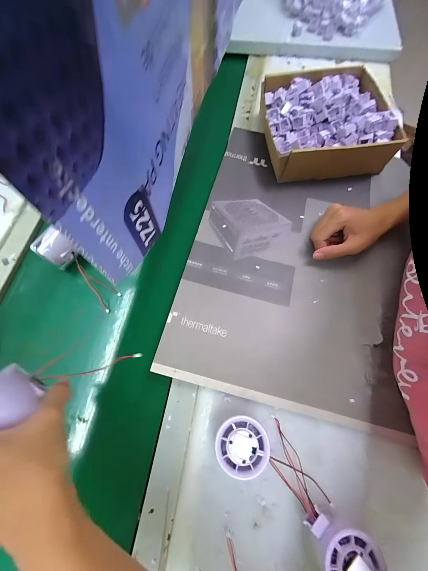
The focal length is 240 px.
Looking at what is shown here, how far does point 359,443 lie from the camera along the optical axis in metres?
0.300

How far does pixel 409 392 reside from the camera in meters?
0.261

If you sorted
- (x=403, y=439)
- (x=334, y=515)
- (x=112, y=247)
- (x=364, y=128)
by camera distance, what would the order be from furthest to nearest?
(x=364, y=128)
(x=403, y=439)
(x=334, y=515)
(x=112, y=247)

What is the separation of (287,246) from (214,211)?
0.452 feet

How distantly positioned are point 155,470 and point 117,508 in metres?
0.066

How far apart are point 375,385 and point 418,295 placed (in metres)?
0.128

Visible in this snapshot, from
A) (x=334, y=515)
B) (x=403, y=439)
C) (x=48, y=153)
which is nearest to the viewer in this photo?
(x=48, y=153)

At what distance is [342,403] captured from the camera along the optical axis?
1.026 feet

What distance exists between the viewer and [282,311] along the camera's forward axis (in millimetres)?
362

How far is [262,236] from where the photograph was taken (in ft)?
1.335

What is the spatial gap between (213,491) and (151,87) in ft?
1.233

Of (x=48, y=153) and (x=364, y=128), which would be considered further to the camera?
(x=364, y=128)

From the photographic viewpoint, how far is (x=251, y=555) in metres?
0.264

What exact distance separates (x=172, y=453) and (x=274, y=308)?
0.235 meters

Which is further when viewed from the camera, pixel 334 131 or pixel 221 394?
pixel 334 131

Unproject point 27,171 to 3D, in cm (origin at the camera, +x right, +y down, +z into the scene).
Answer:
(-5.1, -3.1, 6.6)

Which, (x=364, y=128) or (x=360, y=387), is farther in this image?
(x=364, y=128)

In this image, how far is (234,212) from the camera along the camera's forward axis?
1.388 feet

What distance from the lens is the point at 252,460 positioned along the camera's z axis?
252 millimetres

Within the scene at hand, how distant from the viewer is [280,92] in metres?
0.458

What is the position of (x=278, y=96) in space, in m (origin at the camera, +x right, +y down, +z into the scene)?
(0.122, -0.356, 0.454)

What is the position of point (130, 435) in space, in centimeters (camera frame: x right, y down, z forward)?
(-11.0, 19.7, 31.8)

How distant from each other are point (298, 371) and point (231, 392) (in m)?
0.097
